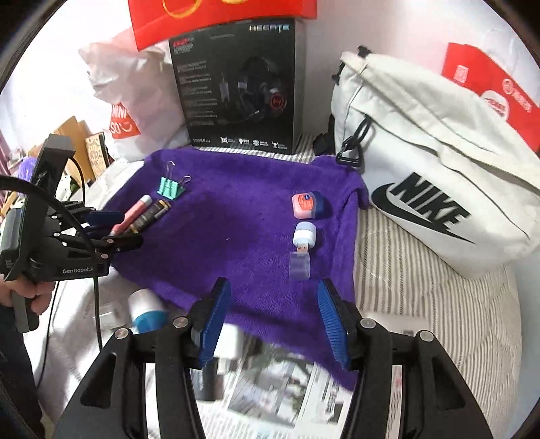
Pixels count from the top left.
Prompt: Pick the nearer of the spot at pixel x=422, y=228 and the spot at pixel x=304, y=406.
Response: the spot at pixel x=304, y=406

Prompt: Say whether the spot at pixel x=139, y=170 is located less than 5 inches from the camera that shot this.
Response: no

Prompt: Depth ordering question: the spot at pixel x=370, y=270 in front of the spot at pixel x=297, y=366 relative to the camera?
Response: no

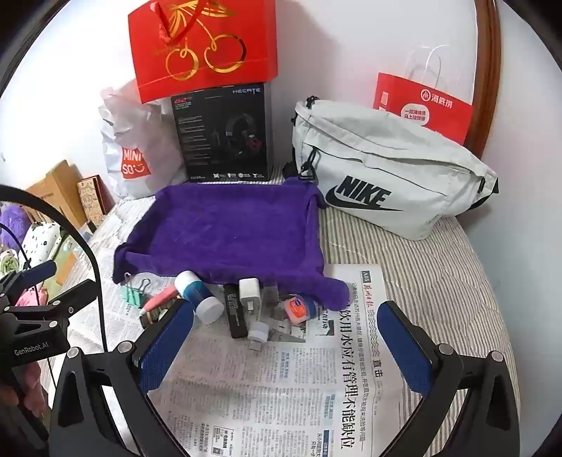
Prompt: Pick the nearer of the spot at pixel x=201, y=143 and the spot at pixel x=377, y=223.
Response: the spot at pixel x=377, y=223

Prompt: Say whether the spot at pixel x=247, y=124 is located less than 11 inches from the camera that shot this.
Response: no

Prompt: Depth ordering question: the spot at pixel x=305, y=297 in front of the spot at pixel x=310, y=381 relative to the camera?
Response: no

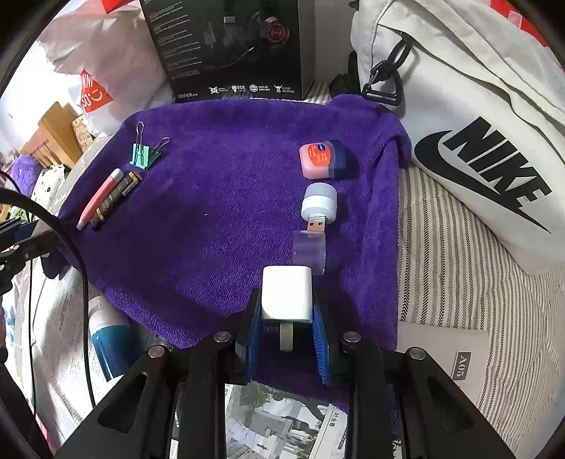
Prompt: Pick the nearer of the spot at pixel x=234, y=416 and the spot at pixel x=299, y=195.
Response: the spot at pixel x=234, y=416

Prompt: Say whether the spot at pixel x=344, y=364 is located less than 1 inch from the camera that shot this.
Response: no

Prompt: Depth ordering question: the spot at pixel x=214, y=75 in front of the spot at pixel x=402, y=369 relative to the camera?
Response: no

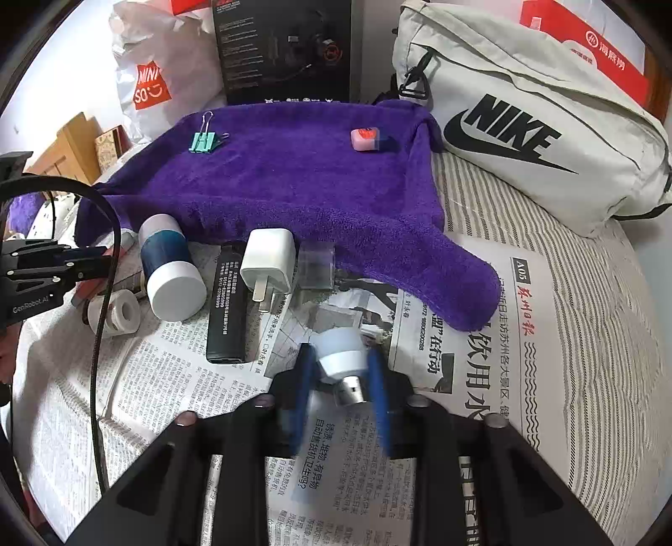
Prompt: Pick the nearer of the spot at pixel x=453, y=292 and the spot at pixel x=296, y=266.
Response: the spot at pixel x=453, y=292

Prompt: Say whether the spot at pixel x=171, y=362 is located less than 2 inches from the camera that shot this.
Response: no

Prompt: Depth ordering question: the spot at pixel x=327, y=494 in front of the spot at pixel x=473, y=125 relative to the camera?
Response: yes

